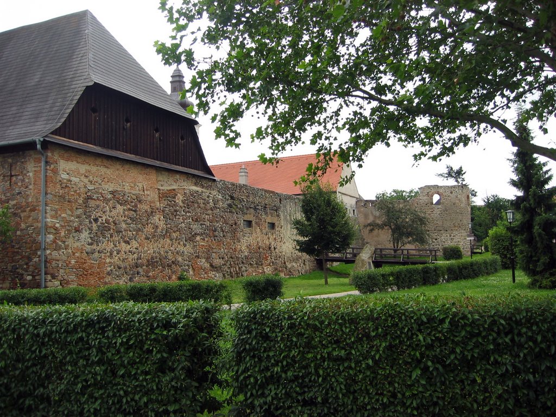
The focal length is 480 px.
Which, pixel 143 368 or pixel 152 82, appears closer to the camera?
pixel 143 368

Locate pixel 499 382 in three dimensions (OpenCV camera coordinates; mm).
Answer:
(1724, 1356, 3715)

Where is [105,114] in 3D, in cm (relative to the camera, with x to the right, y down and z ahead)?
(-518, -282, 1429)

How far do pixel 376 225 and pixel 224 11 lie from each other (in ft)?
92.8

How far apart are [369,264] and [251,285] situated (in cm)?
912

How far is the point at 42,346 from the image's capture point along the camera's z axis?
187 inches

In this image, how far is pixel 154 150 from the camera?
1633 cm

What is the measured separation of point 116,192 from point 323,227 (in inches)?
355

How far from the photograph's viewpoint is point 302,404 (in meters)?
4.21

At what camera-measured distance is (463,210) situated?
34938 mm

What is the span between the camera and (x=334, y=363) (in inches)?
163

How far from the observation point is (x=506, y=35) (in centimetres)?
634

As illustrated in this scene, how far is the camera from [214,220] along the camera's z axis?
64.0 ft

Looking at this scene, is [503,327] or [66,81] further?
[66,81]

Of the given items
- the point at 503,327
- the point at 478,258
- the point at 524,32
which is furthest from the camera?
the point at 478,258

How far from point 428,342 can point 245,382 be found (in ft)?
5.52

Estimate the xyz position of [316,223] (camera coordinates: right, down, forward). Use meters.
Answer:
(1.63, 0.66, 20.25)

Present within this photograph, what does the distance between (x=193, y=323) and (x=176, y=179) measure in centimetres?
1342

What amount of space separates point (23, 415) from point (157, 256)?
11.5 meters

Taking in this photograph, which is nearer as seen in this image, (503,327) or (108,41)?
(503,327)

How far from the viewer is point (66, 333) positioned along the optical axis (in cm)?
468

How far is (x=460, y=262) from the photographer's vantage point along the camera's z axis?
2097cm

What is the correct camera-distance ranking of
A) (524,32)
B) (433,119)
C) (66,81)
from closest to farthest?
1. (524,32)
2. (433,119)
3. (66,81)
